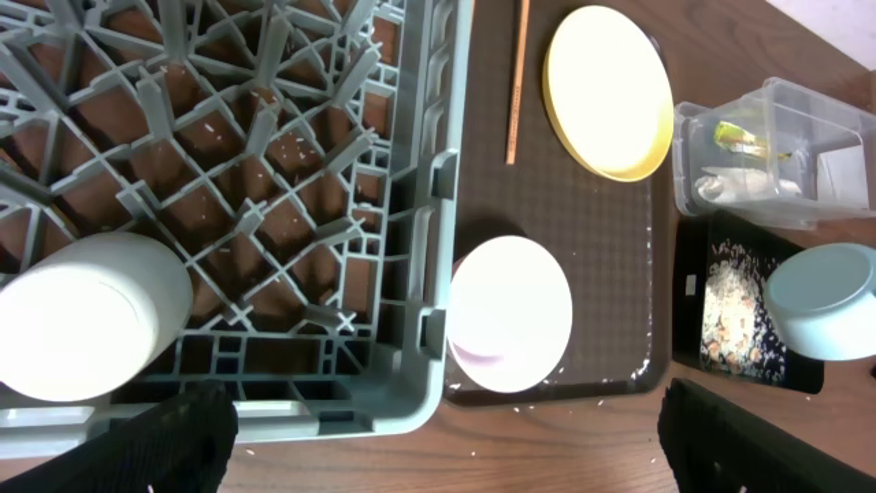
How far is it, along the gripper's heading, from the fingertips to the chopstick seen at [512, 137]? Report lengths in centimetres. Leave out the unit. 34.2
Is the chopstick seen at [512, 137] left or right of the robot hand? right
